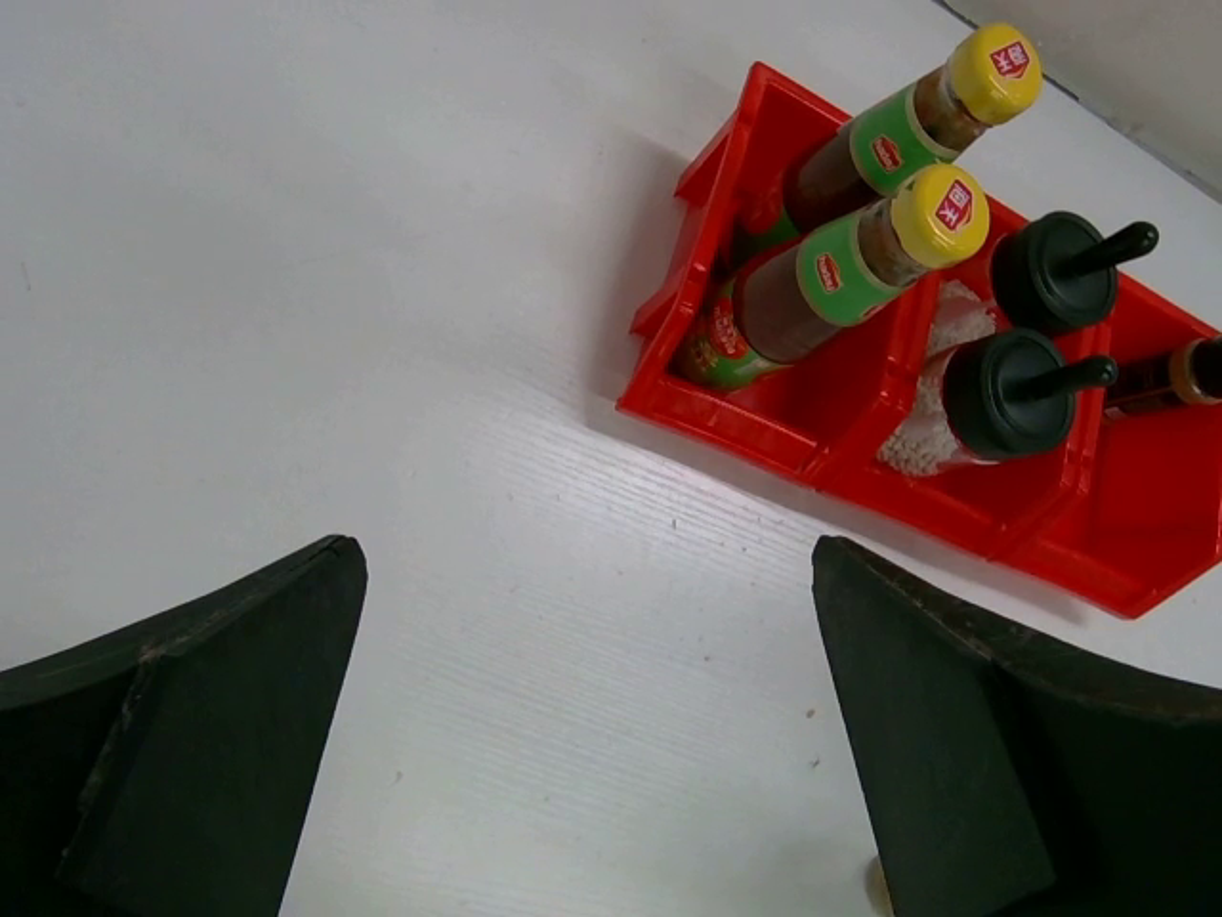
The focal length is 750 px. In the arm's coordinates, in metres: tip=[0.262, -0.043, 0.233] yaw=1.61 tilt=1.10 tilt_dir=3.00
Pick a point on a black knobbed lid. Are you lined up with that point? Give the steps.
Black knobbed lid: pixel (1007, 386)
Where the gripper would land if lowered vertically: (450, 585)
Error right in the picture ≈ 0.243 m
Error up in the picture ≈ 0.091 m
Picture right, in the arm's axes = (cos(yaw), sin(yaw)) = (cos(1.61), sin(1.61)) = (-0.039, 0.999)
Picture up, in the arm's axes = (-sin(yaw), cos(yaw)) = (-0.999, -0.039)
Move = error right · picture right + error up · picture up = 0.243 · (-0.039, 0.999) + 0.091 · (-0.999, -0.039) = (-0.100, 0.239) m
Target = tip + move = (0.262, -0.043) + (-0.100, 0.239) = (0.162, 0.196) m
Distance to move = √((-0.100)² + 0.239²) = 0.259 m
Lined up (within 0.02 m)? 0.259 ≥ 0.02, so no
